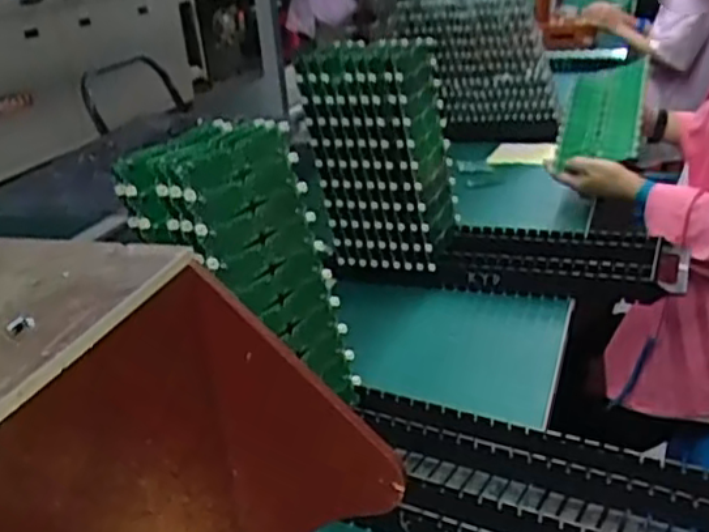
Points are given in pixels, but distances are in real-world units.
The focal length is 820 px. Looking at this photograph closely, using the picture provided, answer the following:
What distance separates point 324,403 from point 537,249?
69.1 cm

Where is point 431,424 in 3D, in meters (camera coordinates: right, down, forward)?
(0.065, 0.134, 0.689)

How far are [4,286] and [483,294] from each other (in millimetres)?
707

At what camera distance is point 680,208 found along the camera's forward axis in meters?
1.030

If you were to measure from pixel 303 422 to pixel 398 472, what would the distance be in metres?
0.047

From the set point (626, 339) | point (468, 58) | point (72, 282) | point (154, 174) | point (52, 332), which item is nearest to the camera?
point (52, 332)

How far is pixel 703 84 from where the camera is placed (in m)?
2.389

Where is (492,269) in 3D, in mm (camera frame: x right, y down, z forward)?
(167, 5, 981)

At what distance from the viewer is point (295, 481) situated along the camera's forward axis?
37.9cm

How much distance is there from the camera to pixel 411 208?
97.6 centimetres

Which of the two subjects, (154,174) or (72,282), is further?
(154,174)

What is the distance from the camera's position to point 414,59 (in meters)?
1.009

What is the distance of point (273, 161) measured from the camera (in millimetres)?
658

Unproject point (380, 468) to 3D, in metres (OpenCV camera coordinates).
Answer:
(0.012, 0.089, 0.358)

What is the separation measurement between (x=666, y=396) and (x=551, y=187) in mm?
341

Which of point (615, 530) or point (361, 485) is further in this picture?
point (615, 530)

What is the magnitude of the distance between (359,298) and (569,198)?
37.4 centimetres

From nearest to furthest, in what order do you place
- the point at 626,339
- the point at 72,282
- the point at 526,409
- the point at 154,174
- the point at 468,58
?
the point at 72,282
the point at 154,174
the point at 526,409
the point at 626,339
the point at 468,58

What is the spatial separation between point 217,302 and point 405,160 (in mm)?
633

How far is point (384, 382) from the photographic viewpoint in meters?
1.041

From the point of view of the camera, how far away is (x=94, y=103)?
2.512m

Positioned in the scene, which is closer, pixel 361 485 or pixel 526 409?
pixel 361 485

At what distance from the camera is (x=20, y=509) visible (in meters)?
0.457
